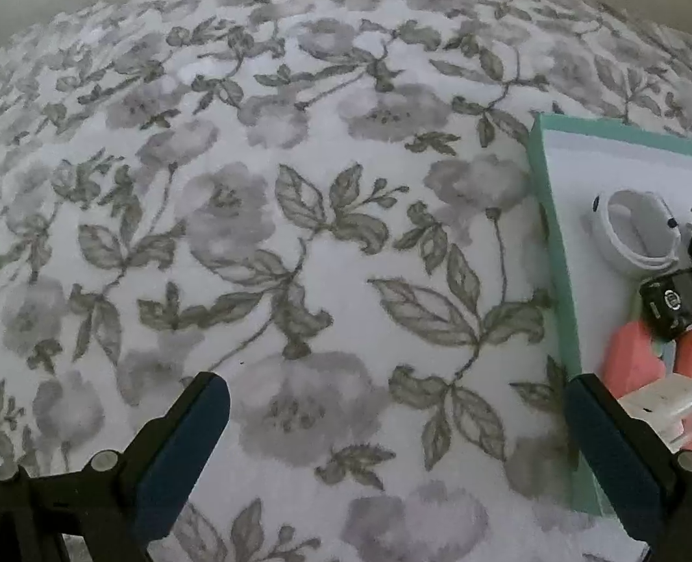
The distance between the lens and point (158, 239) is 22.9 cm.
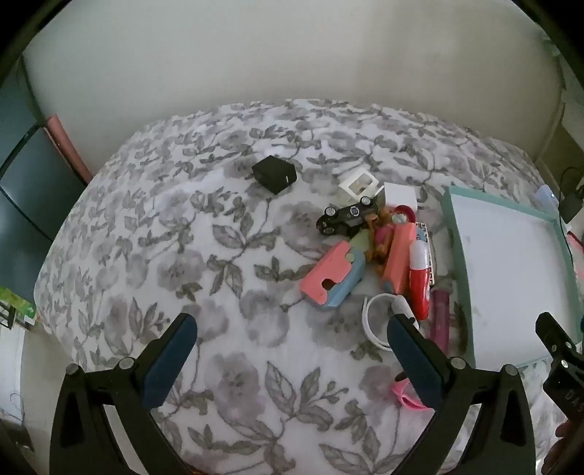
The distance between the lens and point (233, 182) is 32.0 cm.
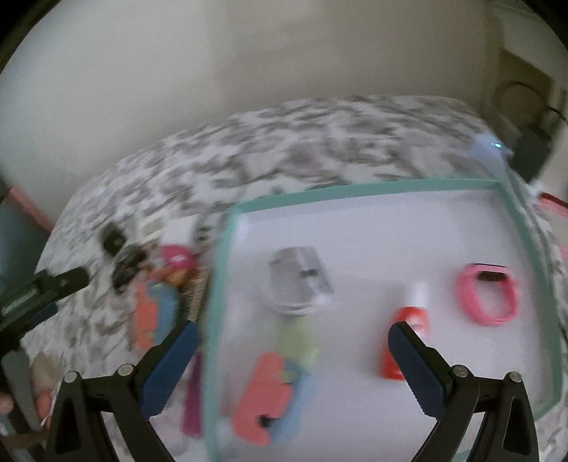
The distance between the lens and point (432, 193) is 18.9 cm.
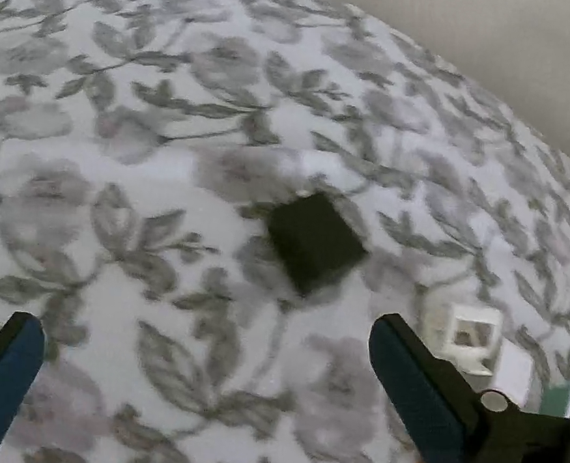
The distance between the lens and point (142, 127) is 25.6 cm.
